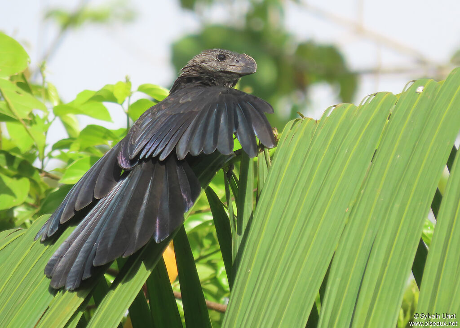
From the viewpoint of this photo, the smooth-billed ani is 656 millimetres away.
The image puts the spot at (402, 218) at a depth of 508 millimetres.
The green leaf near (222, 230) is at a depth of 634 millimetres.
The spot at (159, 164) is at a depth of 660 millimetres.
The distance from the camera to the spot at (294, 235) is 529 millimetres.
